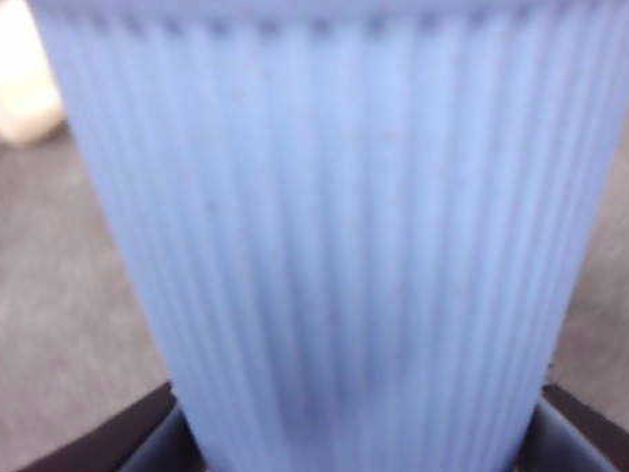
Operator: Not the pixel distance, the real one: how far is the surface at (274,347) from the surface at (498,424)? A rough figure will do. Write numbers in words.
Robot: Thirty-seven millimetres
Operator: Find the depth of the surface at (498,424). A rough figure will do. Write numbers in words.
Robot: Eighty-four millimetres
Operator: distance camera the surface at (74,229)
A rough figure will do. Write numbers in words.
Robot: Two hundred fifty-seven millimetres
